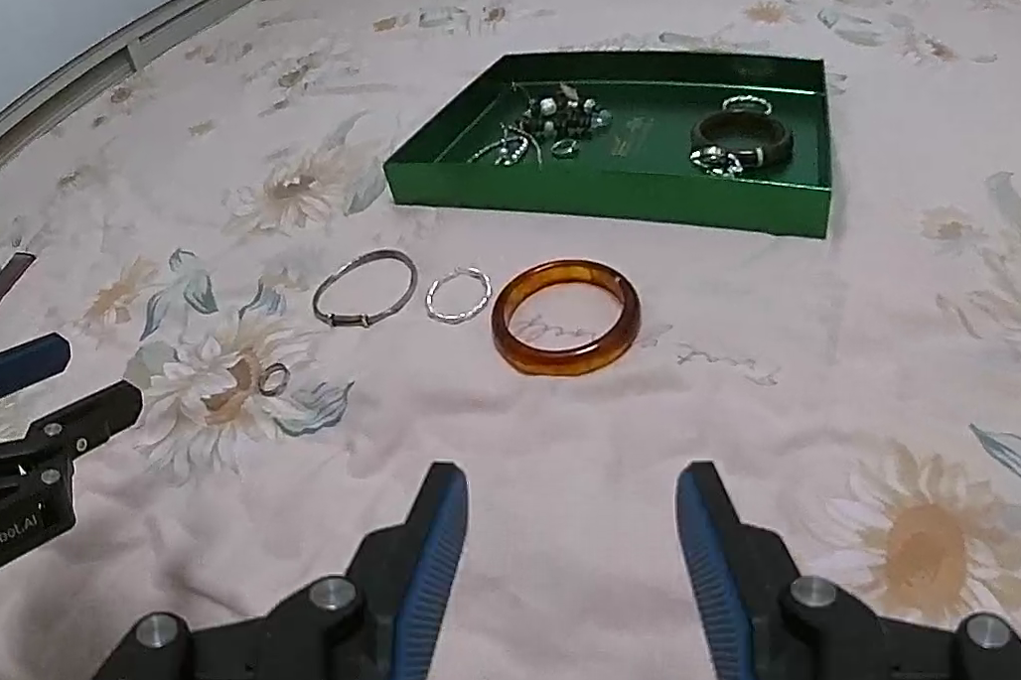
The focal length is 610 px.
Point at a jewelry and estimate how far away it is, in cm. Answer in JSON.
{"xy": [589, 356], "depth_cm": 28.9}
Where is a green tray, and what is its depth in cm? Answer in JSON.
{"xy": [628, 173], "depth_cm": 35.2}
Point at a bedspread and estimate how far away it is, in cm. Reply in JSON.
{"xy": [1019, 392], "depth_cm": 23.2}
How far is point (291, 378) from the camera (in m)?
0.31
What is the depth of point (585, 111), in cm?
48.1
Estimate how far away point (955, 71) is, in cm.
50.2
